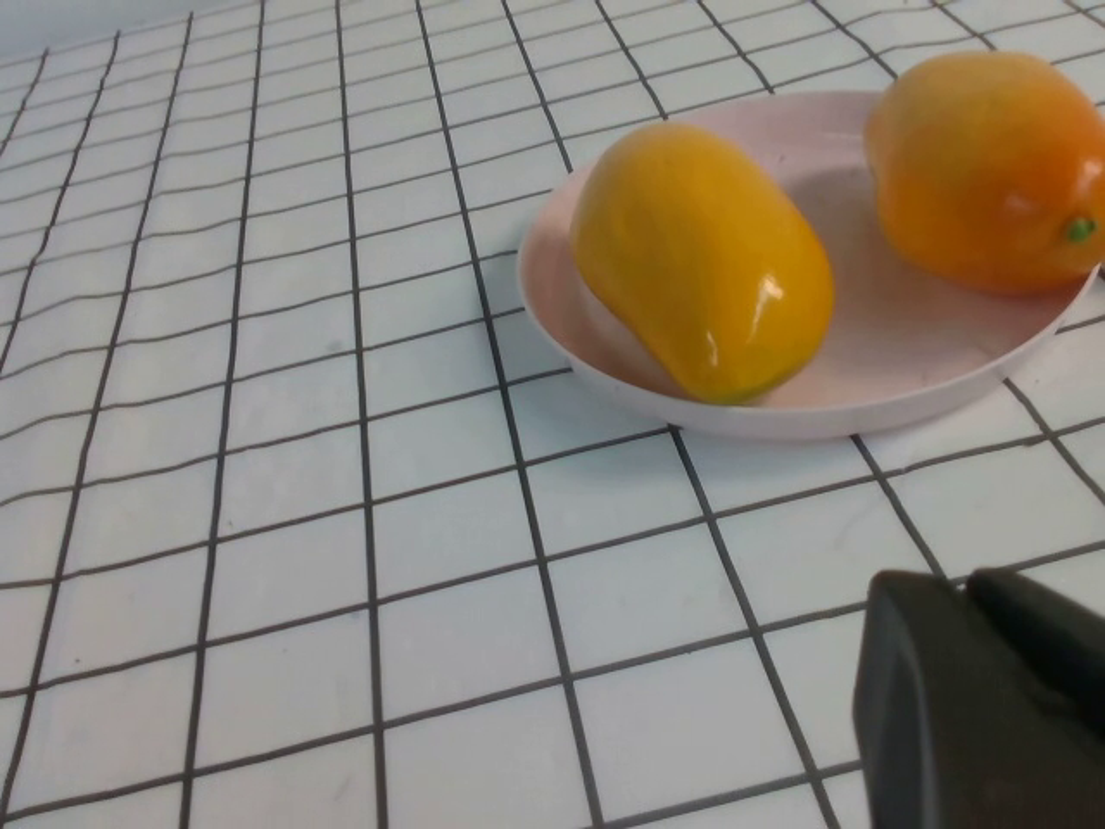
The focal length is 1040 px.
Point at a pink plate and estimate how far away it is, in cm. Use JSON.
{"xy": [915, 346], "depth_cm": 31.6}
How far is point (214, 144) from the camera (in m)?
0.526
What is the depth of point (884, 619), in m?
0.101
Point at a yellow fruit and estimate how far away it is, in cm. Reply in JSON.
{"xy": [693, 246], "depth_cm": 29.0}
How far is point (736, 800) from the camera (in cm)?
22.6
